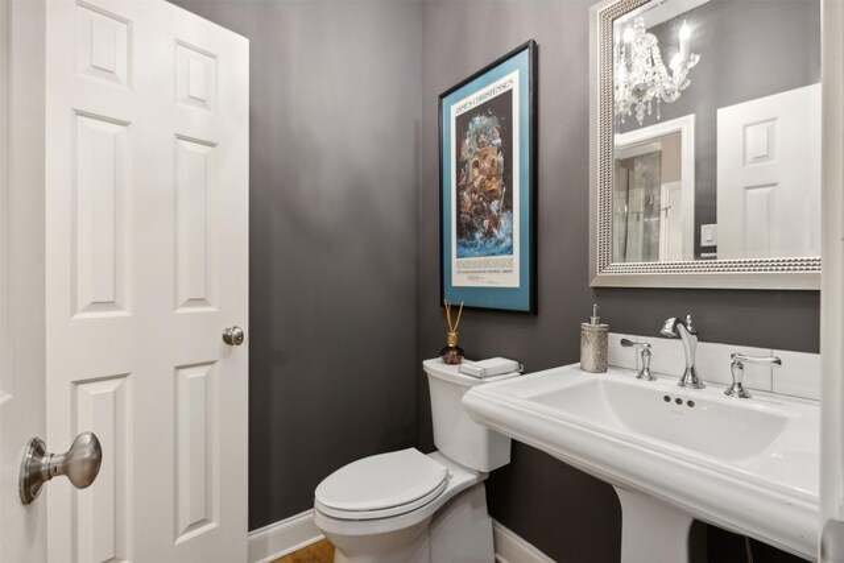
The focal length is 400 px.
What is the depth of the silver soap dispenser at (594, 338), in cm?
117.4
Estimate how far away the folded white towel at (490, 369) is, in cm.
145.8
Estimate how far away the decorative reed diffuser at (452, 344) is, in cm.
162.4
